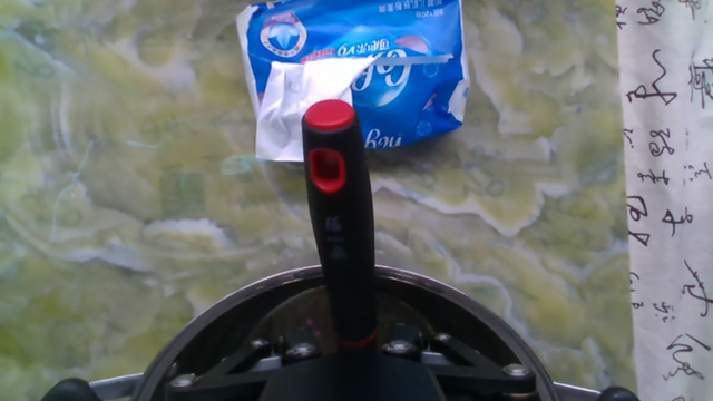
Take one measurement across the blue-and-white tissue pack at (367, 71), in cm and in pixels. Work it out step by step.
True size: about 14.3 cm
Opposite edges: (248, 85), (466, 61)
Size in pixels = sqrt((466 - 248)^2 + (85 - 61)^2) = 219 px
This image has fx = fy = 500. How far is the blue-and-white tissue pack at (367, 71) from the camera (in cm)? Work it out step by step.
Distance from the camera = focal length * true size / size in pixels = 500 * 14.3 / 219 = 32.6 cm
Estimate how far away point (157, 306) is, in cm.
37.4
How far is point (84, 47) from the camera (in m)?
0.355
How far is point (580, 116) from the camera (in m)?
0.379
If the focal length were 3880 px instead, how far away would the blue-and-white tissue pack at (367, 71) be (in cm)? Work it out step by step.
Distance from the camera = focal length * true size / size in pixels = 3880 * 14.3 / 219 = 253.4 cm
